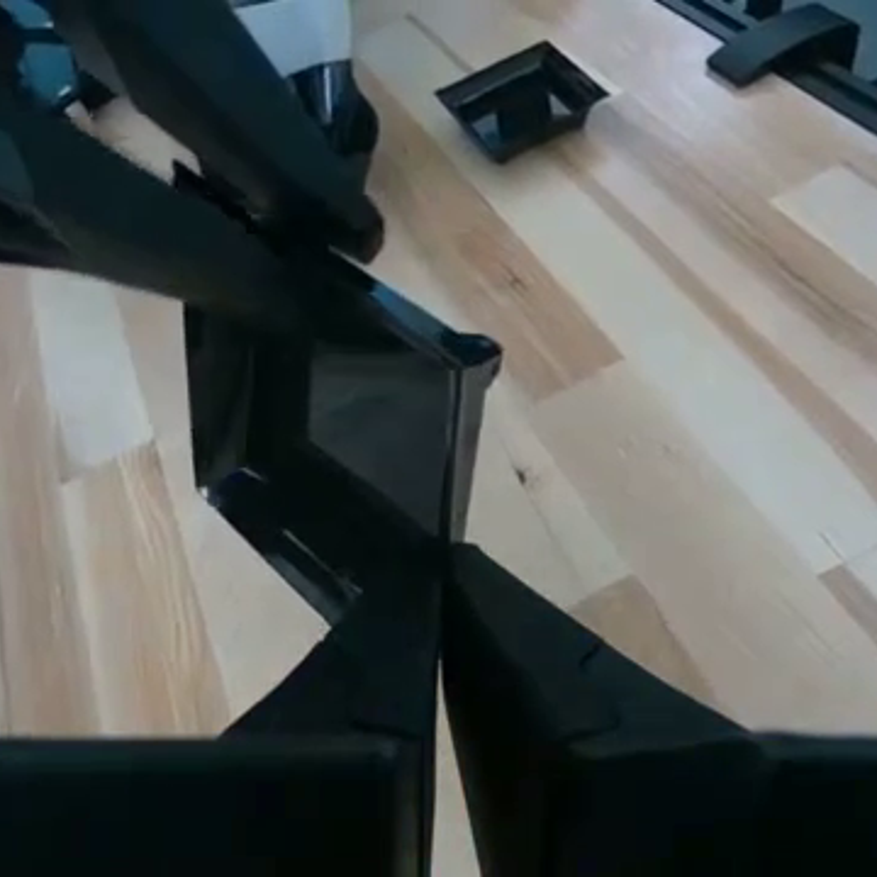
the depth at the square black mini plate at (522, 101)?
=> 38.1 cm.
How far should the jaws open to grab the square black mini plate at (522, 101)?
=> 5.9 cm.
